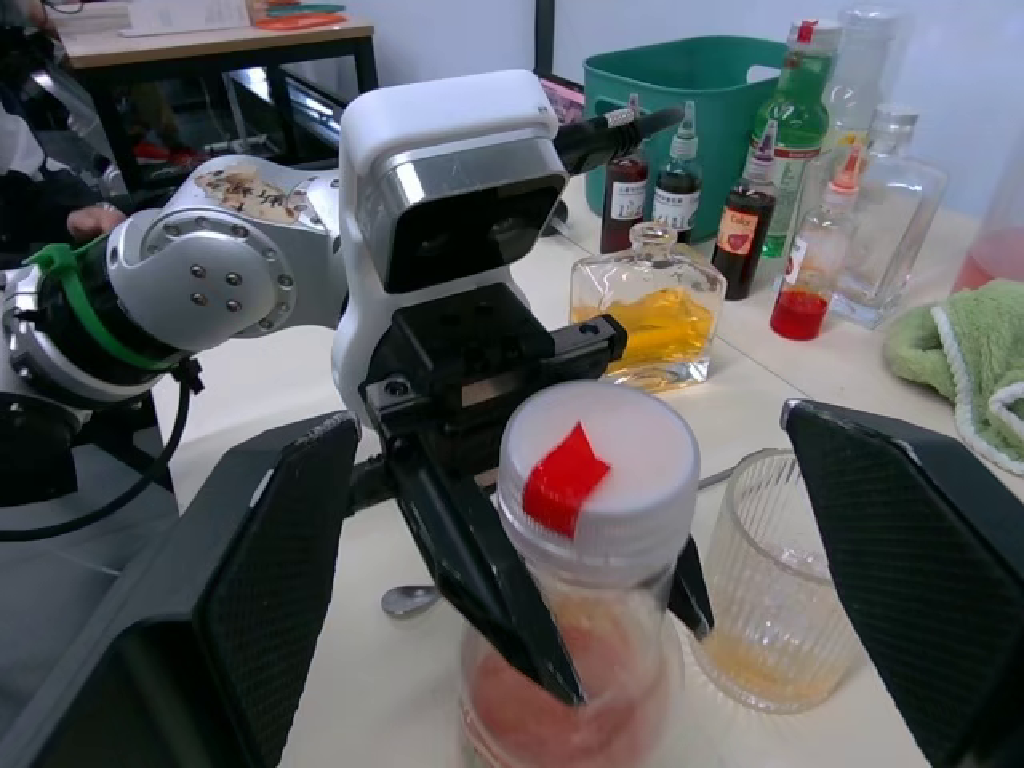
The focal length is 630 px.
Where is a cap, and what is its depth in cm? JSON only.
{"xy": [628, 532], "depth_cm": 11.1}
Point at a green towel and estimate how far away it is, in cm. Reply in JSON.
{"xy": [957, 344], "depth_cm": 39.9}
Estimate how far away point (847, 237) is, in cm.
44.8
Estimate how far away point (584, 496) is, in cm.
11.0
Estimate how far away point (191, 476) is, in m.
0.36
